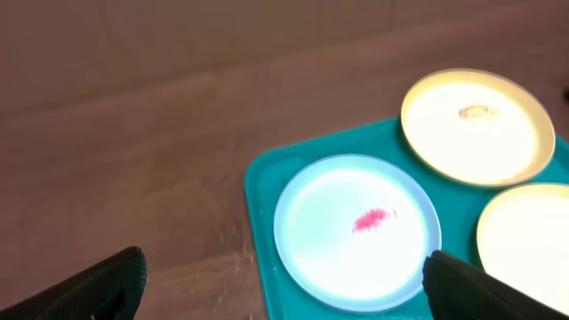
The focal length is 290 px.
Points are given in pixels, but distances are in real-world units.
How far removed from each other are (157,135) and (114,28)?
19.9 cm

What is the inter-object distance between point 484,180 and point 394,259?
0.152 m

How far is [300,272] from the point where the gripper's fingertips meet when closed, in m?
0.244

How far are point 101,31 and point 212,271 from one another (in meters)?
0.441

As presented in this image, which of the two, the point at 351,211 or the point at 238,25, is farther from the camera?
the point at 238,25

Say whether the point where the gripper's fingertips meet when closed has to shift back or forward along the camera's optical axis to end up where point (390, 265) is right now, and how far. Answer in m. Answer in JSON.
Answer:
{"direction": "forward", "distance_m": 0.222}

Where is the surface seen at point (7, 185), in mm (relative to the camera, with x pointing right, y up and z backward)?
(-449, -39, -461)

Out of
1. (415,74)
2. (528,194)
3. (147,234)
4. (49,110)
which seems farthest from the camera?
(49,110)

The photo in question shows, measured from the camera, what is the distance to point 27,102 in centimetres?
56.1

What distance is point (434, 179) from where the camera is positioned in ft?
1.222

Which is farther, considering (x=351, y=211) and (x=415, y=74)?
(x=415, y=74)

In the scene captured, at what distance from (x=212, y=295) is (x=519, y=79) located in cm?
55.2

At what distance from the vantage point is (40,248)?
0.388 meters

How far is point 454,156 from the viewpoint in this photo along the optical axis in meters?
0.378

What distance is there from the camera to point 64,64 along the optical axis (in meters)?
0.517

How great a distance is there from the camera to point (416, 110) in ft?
1.351

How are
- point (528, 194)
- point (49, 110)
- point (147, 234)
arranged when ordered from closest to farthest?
1. point (528, 194)
2. point (147, 234)
3. point (49, 110)

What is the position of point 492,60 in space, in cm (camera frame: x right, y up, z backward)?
(35.3, 17.3, -49.0)

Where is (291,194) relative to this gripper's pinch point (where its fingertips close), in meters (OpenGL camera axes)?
(0.007, -0.008, -0.269)

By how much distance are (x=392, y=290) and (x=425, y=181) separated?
0.479ft

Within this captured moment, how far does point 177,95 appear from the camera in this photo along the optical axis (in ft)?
1.756

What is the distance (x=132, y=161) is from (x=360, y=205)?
1.162 ft

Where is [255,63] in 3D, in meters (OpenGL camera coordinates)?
(-0.059, 0.190, -0.562)

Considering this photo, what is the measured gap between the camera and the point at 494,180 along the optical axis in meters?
0.351

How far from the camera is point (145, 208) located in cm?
40.3

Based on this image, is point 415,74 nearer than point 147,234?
No

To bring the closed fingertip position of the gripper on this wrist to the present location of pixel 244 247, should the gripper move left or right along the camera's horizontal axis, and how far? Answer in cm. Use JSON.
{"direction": "left", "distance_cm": 4.9}
